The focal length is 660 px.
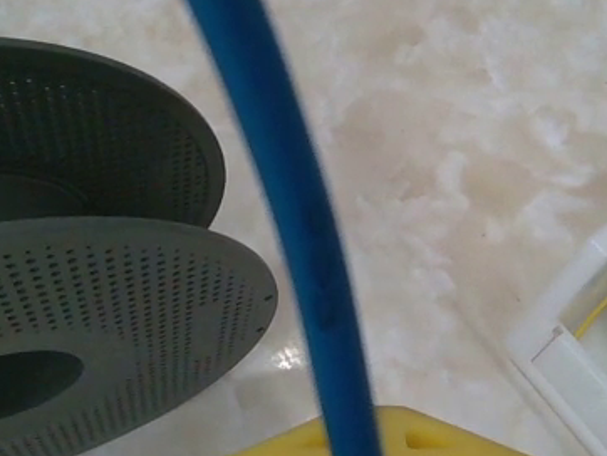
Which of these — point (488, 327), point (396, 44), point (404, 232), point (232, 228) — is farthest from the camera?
point (396, 44)

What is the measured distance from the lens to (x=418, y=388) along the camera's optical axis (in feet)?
0.99

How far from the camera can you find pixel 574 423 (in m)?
0.25

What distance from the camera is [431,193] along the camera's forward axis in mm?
338

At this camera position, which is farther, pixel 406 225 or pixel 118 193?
pixel 406 225

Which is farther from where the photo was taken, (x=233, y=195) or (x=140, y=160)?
(x=233, y=195)

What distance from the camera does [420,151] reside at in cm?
34.9

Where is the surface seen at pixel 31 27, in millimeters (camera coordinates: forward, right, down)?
(449, -180, -134)

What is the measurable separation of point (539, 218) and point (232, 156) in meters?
0.17

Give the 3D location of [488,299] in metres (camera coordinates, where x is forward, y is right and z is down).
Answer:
(0.310, 0.089, 0.034)

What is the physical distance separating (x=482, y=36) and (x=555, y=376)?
0.20 metres

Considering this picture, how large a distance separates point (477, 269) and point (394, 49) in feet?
0.47

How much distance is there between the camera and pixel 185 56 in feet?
1.35

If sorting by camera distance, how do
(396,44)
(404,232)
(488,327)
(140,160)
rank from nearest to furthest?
(140,160), (488,327), (404,232), (396,44)

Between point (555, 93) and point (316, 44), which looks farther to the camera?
point (316, 44)

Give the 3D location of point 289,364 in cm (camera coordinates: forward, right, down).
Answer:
(32.1, -0.6, 6.5)

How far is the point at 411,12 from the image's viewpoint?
0.39 metres

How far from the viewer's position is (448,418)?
294 millimetres

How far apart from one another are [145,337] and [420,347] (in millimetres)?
140

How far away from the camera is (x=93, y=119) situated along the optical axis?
0.21 m

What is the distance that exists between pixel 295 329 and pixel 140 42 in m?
0.22

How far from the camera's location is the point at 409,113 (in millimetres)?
360
